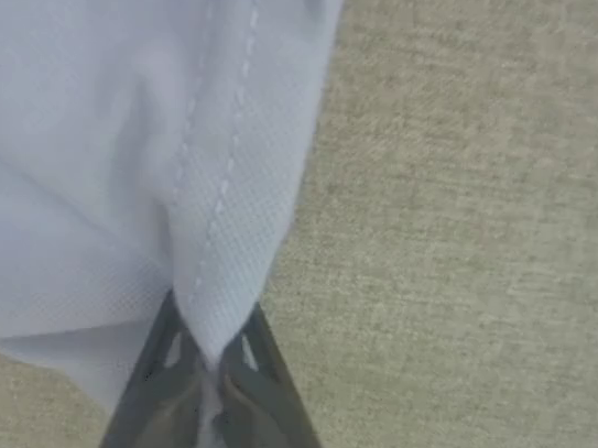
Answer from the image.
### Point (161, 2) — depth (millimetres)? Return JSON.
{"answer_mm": 87}

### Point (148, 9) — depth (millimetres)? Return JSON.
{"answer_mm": 87}

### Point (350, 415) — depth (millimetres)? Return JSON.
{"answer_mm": 119}

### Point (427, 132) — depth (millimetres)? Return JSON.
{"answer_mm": 107}

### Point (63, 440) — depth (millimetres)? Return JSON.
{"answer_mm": 116}

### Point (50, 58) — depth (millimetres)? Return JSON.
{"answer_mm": 87}

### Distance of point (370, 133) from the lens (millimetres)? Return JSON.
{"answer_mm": 106}

